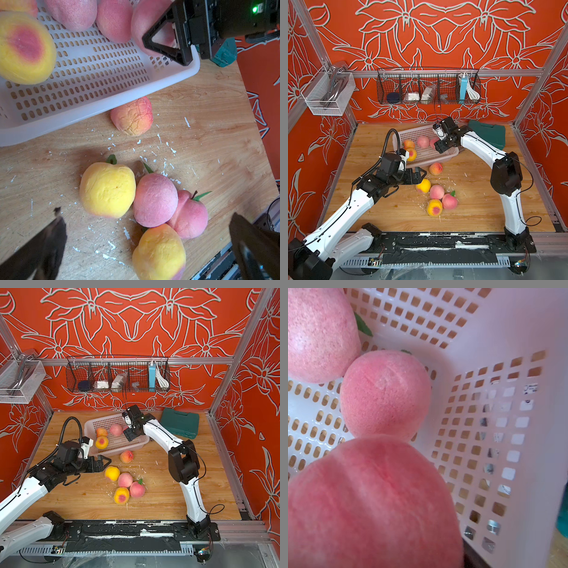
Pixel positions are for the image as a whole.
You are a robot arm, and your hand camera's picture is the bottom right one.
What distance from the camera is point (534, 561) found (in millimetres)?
130

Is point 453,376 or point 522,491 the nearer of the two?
point 522,491

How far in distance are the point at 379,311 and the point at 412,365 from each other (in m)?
0.077

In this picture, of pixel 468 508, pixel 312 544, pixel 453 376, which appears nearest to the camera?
pixel 312 544

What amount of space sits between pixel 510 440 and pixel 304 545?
0.131 meters

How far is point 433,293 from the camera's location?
6.71 inches

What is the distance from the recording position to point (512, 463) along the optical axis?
0.472 ft

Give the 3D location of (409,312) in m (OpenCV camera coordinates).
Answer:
(-0.018, -0.097, 0.185)

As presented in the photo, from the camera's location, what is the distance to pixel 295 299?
112mm

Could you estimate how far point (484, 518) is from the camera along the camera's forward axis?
143mm

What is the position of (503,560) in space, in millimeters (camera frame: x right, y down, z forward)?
(37, 66, 126)

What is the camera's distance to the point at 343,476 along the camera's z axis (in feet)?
0.230

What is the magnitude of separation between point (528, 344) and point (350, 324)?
123 mm

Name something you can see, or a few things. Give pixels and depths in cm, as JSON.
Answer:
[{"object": "pink peach", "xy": [364, 519], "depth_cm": 6.5}]

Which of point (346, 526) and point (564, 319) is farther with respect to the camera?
point (564, 319)

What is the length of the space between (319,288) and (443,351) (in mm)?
128

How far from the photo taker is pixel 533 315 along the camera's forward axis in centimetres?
16.0

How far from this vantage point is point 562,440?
5.57 inches
